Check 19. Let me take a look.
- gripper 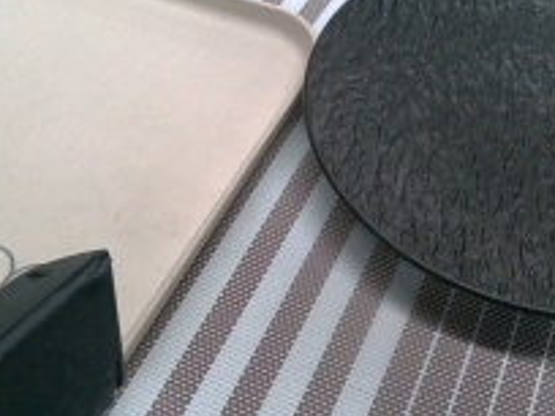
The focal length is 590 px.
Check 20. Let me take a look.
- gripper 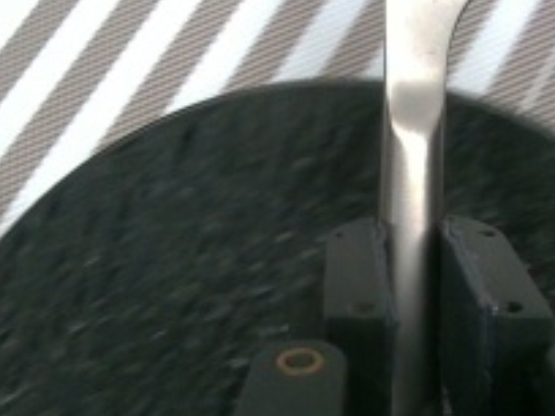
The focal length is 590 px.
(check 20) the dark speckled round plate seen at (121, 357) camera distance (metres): 0.151
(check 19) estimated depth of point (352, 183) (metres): 0.223
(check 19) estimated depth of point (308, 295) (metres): 0.223
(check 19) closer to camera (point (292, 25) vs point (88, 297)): point (88, 297)
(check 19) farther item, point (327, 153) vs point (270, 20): point (270, 20)
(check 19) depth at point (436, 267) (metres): 0.198
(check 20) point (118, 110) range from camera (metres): 0.185
